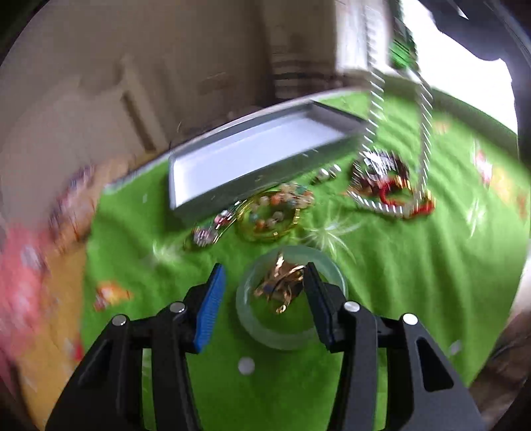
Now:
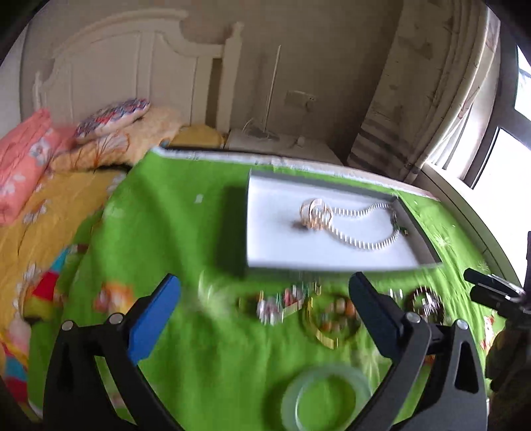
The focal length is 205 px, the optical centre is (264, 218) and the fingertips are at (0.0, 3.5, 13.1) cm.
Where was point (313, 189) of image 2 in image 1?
[232, 136]
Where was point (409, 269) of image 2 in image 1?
[336, 141]
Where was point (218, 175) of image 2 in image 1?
[155, 175]
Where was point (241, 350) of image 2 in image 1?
[193, 277]
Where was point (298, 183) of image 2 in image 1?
[217, 140]
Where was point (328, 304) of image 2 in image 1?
[255, 206]
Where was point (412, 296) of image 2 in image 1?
[352, 166]
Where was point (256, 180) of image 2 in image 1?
[180, 159]
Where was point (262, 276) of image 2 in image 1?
[196, 216]
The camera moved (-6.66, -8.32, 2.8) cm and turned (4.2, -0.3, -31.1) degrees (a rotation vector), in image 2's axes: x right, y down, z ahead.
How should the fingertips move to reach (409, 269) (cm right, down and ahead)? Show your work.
Match in image 1: (336, 141)
Lens distortion: too large to triangulate
Depth ≈ 20.2 cm
Right of the camera ≈ 18.1 cm
Down from the camera ≈ 6.4 cm
From the fingertips = (right, down, depth) - fingertips = (18.1, 6.4, 20.2) - (0.0, 3.5, 13.1) = (18.1, 2.9, 7.1) cm
Between the fingers? no
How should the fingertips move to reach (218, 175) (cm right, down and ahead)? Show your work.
Match in image 1: (155, 175)
Lens distortion: too large to triangulate
Depth ≈ 33.0 cm
Right of the camera ≈ -7.7 cm
Down from the camera ≈ -7.2 cm
From the fingertips = (right, down, depth) - fingertips = (-7.7, -7.2, 33.0) - (0.0, 3.5, 13.1) = (-7.7, -10.7, 19.9) cm
Between the fingers? no
